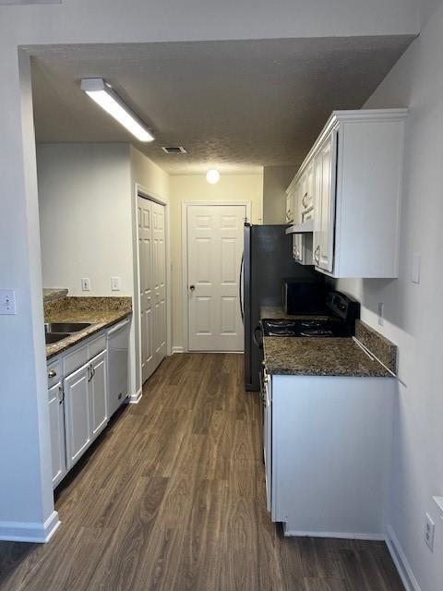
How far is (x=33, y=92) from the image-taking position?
2.38 metres

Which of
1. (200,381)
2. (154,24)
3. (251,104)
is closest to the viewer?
(154,24)

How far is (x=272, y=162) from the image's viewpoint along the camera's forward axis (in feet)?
15.0

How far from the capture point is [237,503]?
242 cm

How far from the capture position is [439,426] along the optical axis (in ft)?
5.03

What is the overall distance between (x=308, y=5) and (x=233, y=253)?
154 inches

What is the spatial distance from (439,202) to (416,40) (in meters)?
0.73

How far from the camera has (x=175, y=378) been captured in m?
4.70

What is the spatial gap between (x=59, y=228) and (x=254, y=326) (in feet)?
6.59

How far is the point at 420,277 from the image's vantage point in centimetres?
169

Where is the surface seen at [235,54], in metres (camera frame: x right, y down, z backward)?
(0.06, -1.07, -1.90)

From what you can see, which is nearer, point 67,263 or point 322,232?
point 322,232

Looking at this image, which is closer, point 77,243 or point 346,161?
point 346,161

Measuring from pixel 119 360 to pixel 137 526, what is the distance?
1564mm

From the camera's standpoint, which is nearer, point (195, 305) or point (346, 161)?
point (346, 161)

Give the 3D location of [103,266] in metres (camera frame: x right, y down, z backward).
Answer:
(-1.04, -0.26, -3.78)

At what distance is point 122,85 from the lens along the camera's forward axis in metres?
2.30

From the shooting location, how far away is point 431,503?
5.25 feet

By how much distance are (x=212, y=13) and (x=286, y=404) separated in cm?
176

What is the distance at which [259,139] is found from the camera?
3.51m

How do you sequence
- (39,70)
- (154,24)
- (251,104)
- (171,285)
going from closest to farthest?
(154,24) < (39,70) < (251,104) < (171,285)

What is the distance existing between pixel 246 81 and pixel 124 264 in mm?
2012

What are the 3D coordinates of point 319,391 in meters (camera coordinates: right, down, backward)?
(0.47, 0.46, -2.05)
